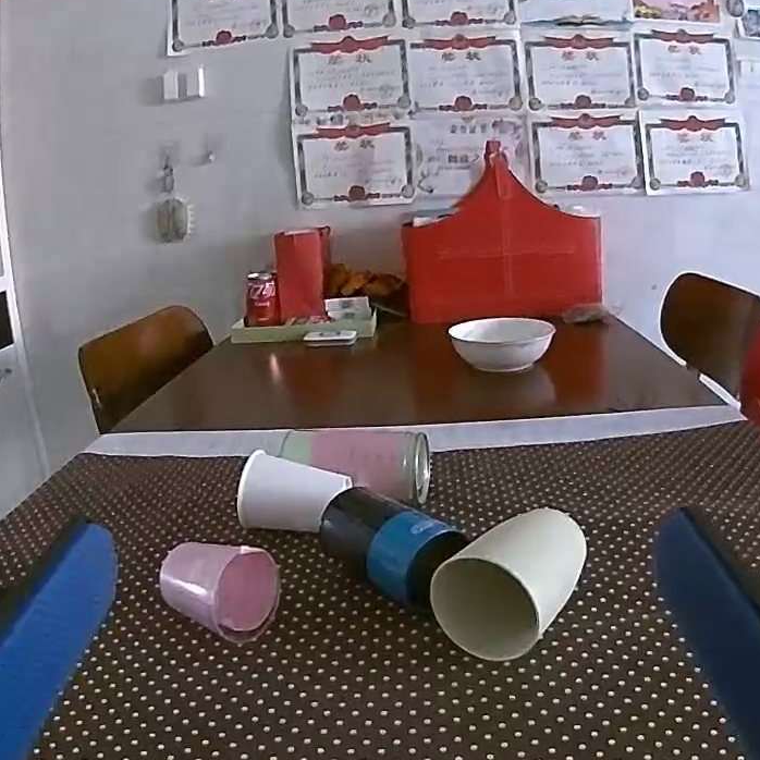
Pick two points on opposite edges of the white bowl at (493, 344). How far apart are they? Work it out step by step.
True span ~ 15.0 cm
Edges: (453, 345), (549, 345)
Apparent span = 549 - 453 = 96 px
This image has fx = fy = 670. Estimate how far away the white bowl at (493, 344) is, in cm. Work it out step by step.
Distance from the camera = focal length * true span / apparent span = 670 * 15.0 / 96 = 104.7 cm
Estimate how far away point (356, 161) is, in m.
1.55
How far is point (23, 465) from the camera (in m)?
1.64
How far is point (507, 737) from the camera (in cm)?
32.7
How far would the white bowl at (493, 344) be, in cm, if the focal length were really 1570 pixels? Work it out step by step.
Distance from the camera = focal length * true span / apparent span = 1570 * 15.0 / 96 = 245.3 cm
